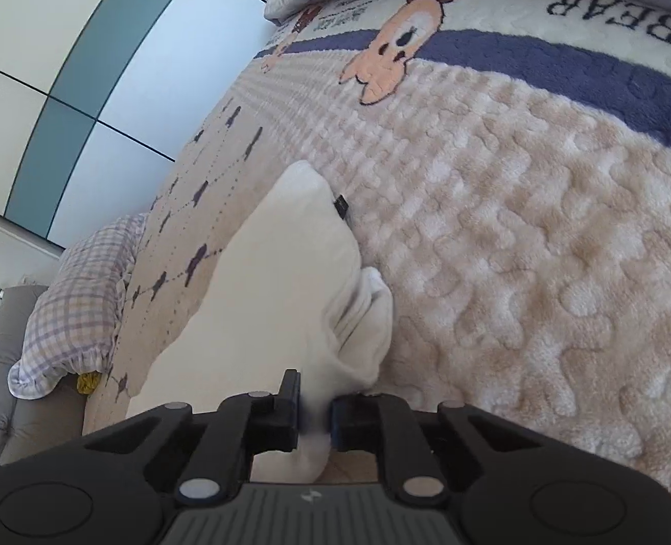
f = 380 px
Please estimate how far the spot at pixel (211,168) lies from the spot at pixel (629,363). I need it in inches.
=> I'd say 30.8 in.
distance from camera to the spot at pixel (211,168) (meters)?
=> 0.746 m, roughly.
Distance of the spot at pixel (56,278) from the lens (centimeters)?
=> 98.1 cm, roughly.
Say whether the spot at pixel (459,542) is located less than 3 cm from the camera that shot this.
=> no
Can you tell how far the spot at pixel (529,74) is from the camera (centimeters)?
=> Depth: 16.0 cm.
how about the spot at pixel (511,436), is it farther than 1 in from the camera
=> yes
